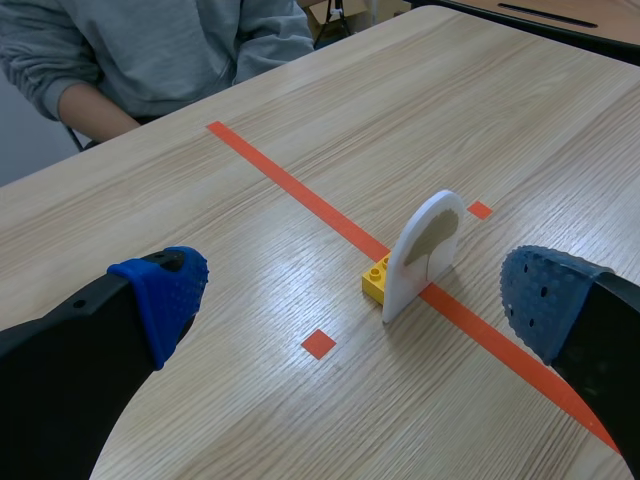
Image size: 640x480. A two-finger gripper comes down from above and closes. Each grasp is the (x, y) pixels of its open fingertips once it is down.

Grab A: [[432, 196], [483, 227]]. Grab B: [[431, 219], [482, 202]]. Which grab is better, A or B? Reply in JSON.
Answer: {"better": "A", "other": "finger_hits_object"}

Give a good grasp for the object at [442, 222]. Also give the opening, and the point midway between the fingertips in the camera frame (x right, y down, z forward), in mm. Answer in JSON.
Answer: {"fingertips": [[394, 219], [458, 245]], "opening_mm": 51, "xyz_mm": [75, -12, 292]}

